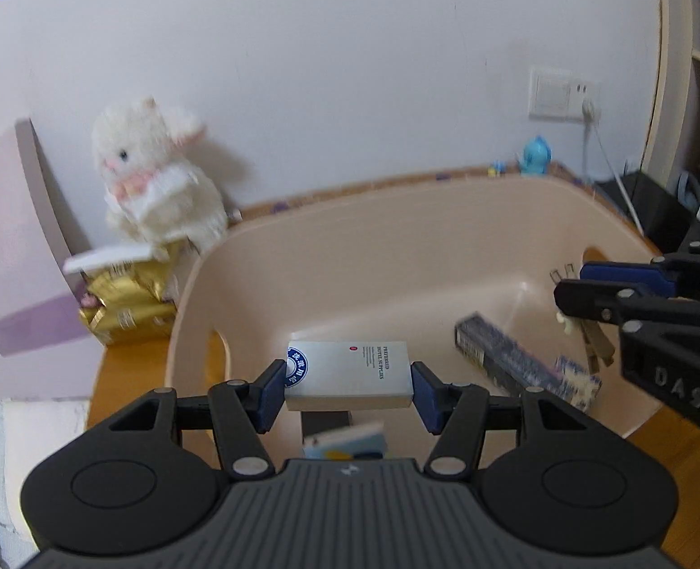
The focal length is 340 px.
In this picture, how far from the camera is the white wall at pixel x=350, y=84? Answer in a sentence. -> The z-distance from the camera to the white wall at pixel x=350, y=84 is 39.8 cm.
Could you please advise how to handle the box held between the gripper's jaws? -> Grip it gently by its opposite sides so that the carton isn't crushed.
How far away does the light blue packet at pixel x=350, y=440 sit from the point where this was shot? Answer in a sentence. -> The camera's distance to the light blue packet at pixel x=350, y=440 comes out to 17.9 cm.
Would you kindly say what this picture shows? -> It shows a gripper holding a small box above a beige bin on a wooden surface.
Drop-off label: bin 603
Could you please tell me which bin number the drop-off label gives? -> Bin 603
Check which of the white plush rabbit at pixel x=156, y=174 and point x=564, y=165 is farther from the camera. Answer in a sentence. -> Depth comparison of the white plush rabbit at pixel x=156, y=174 and point x=564, y=165: the farther is point x=564, y=165.
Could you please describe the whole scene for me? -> A black gripper holds a small white box over a beige plastic bin that has a few other items inside. The bin stands on a wooden surface against a pale wall, with a white plush toy and gold packages beside it. A small blue figurine and a wall socket with a plugged-in cable can be seen towards the back.
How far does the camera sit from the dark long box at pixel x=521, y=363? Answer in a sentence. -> Along the camera's viewing axis, the dark long box at pixel x=521, y=363 is 21.0 cm out.
